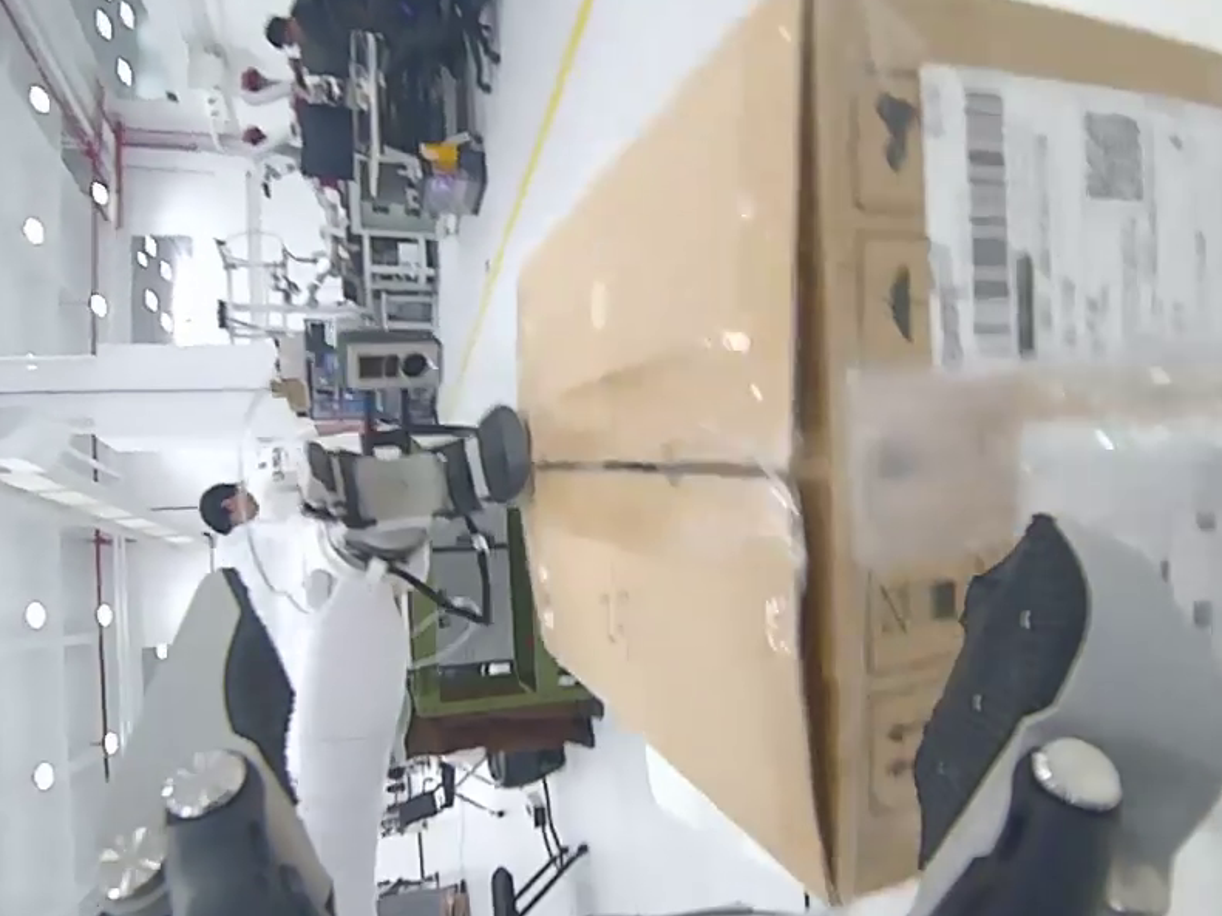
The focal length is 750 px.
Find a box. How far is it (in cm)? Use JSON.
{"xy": [890, 178], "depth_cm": 17.3}
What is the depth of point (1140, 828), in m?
0.073
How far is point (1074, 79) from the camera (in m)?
0.187
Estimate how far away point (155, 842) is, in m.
0.078
